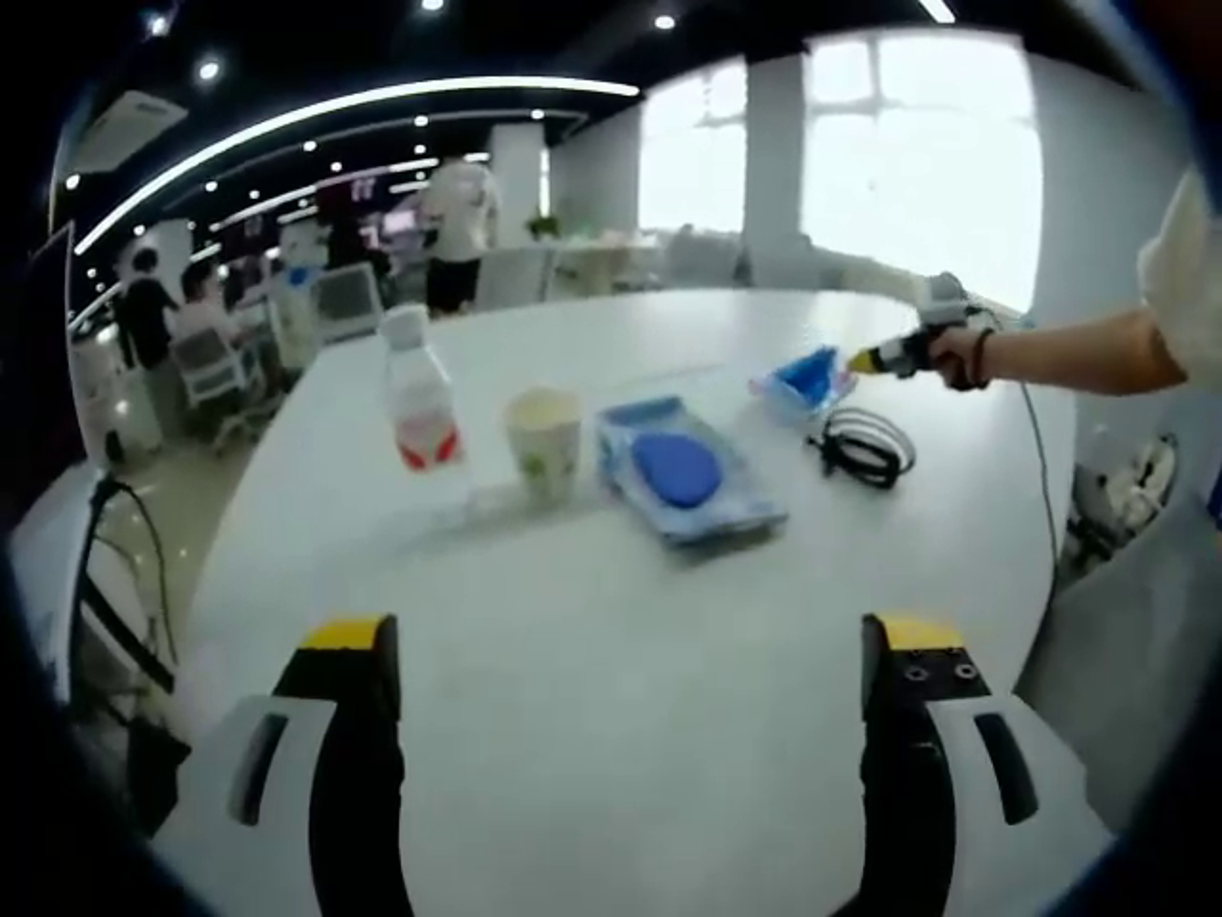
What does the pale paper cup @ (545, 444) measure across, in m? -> 0.053
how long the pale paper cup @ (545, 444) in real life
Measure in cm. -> 9.5
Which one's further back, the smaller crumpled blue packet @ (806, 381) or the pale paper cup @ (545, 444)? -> smaller crumpled blue packet
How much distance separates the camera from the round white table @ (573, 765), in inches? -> 6.1
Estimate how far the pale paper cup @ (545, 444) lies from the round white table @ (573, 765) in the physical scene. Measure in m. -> 0.215
